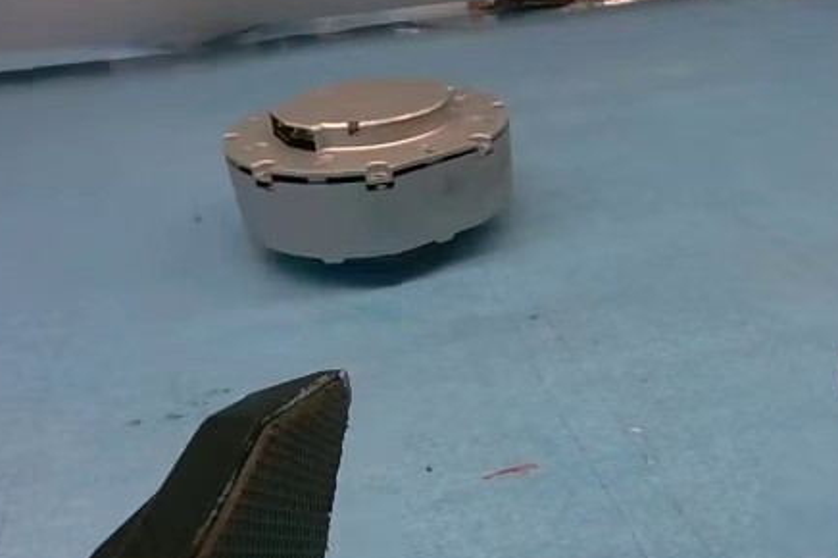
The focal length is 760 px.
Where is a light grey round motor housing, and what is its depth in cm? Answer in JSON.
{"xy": [364, 168], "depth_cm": 21.9}
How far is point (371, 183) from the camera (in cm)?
22.1
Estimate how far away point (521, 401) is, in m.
0.19
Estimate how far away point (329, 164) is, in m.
0.22
